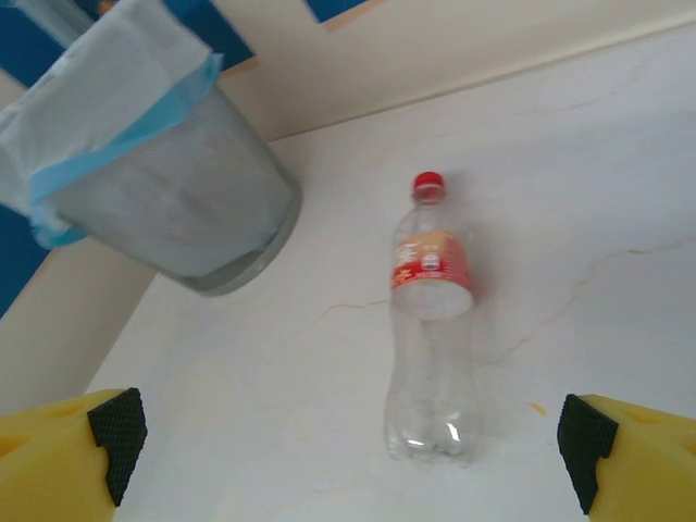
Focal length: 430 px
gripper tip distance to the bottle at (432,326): 251 millimetres.
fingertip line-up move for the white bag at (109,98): Left 202 millimetres; up 35 millimetres.
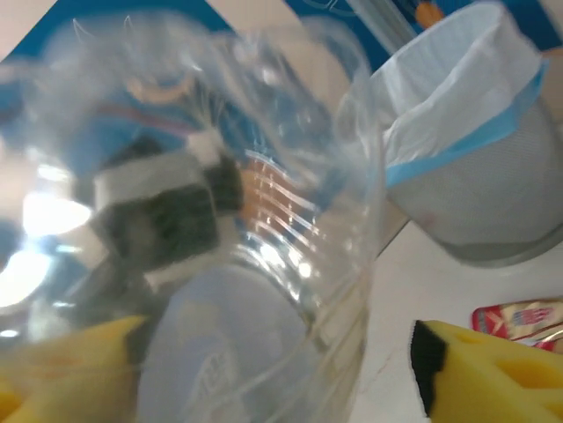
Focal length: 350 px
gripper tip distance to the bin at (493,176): 395 millimetres.
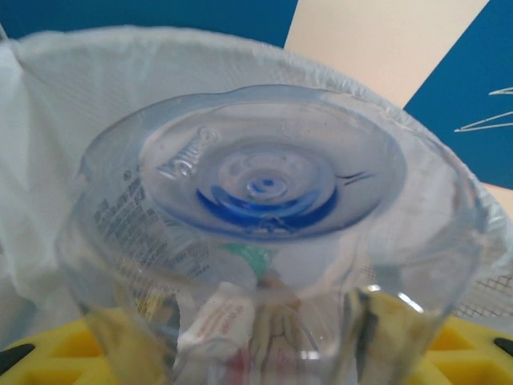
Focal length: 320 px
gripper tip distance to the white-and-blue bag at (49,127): 129 millimetres.
